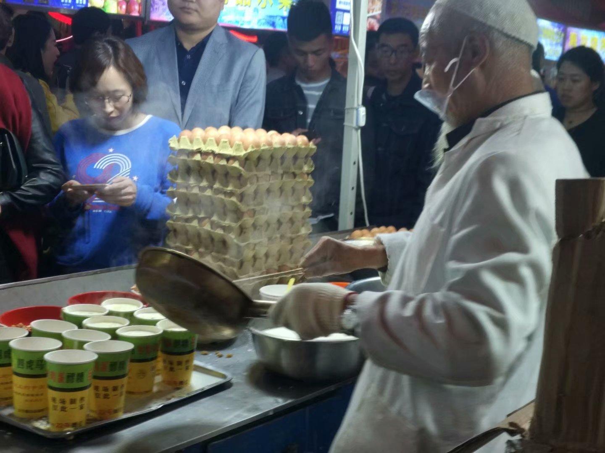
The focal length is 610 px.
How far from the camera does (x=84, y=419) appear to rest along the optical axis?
52.0 inches

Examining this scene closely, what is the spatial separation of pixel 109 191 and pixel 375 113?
171 centimetres

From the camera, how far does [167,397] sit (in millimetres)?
1524

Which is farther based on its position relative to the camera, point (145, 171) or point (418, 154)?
point (418, 154)

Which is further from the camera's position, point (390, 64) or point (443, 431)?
point (390, 64)

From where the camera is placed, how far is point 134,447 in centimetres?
130

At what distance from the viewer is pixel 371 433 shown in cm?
133

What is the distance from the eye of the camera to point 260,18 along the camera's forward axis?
267 centimetres

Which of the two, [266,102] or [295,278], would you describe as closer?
[295,278]

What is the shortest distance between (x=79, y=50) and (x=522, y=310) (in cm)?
166

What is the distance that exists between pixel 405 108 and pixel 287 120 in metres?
0.83

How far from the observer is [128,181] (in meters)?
2.20

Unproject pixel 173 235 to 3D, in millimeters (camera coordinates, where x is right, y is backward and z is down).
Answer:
(-488, -2318, 34)

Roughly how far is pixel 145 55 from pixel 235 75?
449mm

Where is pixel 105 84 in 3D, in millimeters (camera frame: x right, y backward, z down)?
(-677, -2100, -488)

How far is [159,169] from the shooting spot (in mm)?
2285

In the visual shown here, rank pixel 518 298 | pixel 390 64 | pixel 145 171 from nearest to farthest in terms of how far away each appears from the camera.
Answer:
1. pixel 518 298
2. pixel 145 171
3. pixel 390 64

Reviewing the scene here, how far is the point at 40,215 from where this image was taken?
6.61ft

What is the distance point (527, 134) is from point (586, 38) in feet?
9.93

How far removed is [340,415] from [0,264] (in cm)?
118

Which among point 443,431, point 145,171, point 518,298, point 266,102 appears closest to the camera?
point 518,298

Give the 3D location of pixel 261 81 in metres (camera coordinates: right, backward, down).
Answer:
(-0.19, -2.73, -0.65)

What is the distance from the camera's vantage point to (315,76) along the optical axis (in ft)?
9.97
